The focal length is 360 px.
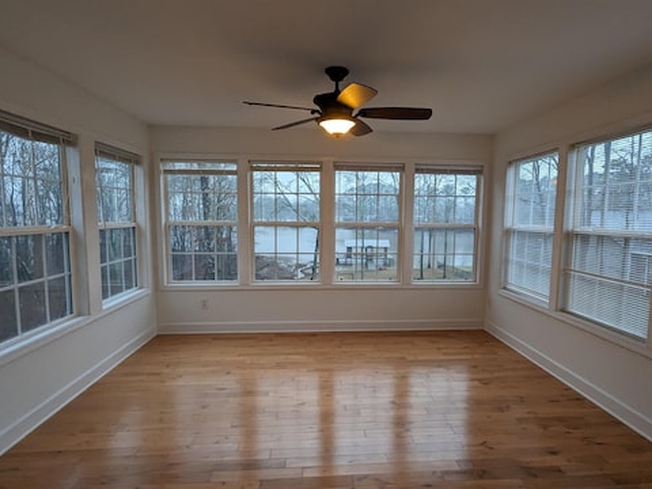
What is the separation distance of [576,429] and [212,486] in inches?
91.3

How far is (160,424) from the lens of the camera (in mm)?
2495

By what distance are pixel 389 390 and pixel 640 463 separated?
1597 millimetres

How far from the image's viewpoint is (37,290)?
2.66 m

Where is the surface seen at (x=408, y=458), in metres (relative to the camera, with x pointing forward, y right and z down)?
(2.09, 0.49, 1.26)

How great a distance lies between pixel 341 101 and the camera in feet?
7.67

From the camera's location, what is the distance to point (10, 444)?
7.54ft

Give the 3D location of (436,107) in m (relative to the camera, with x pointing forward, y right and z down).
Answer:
(3.26, 1.03, -1.26)

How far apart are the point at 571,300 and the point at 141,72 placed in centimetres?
390

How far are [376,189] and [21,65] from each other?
10.7 feet

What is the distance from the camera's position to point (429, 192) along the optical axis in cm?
435

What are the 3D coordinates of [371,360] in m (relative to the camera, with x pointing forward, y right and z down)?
(3.48, 0.45, 1.14)

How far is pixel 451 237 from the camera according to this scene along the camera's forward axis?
14.5 ft

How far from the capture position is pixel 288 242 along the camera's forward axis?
437cm

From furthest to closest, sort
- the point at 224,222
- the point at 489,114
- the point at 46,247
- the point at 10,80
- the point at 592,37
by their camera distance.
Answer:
the point at 224,222 → the point at 489,114 → the point at 46,247 → the point at 10,80 → the point at 592,37

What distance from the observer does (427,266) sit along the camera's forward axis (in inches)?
175

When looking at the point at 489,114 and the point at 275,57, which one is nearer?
the point at 275,57

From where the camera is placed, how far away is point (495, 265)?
4.24 meters

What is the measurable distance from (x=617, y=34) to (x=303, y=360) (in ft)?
11.0

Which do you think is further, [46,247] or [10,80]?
[46,247]

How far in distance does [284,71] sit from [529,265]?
3.06 m

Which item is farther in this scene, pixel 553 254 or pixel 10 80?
pixel 553 254

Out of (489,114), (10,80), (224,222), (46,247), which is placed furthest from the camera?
(224,222)
